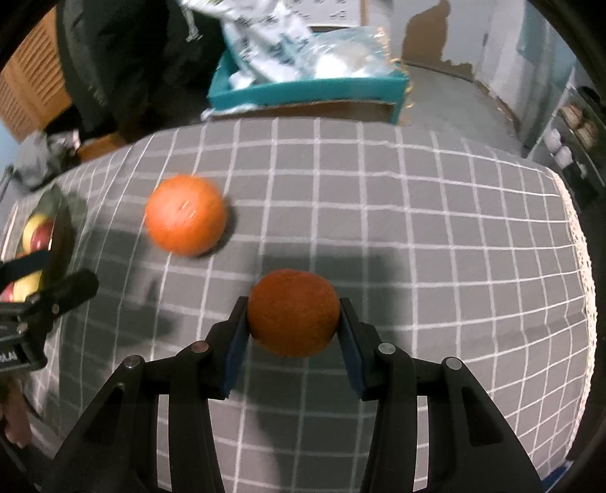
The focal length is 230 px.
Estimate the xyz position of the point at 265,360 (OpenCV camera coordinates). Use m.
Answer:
(-0.019, 0.081, 0.150)

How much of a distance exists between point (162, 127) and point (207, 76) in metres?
0.29

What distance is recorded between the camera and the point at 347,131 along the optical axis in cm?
19.9

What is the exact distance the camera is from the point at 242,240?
0.616 ft

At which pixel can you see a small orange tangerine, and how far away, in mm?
(294, 317), 92 mm

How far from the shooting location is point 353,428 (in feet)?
0.39

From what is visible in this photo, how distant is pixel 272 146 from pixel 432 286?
0.19m

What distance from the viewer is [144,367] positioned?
6.0cm

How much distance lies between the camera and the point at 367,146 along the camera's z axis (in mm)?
196

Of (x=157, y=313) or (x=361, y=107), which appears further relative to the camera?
(x=361, y=107)

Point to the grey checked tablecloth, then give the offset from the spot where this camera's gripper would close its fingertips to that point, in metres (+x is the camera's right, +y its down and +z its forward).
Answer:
(417, 235), offset (0.102, -0.045, 0.045)

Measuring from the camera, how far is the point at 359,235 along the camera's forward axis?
18.0cm

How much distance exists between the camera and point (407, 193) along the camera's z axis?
0.609ft

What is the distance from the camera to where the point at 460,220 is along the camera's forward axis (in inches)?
6.81

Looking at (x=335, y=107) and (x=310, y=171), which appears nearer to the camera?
(x=310, y=171)

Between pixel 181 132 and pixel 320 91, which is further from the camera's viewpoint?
pixel 320 91

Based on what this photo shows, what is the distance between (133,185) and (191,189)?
0.12m

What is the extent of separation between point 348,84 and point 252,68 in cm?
19.3

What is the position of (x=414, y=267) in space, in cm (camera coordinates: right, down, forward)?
(9.5, 1.7, 16.6)
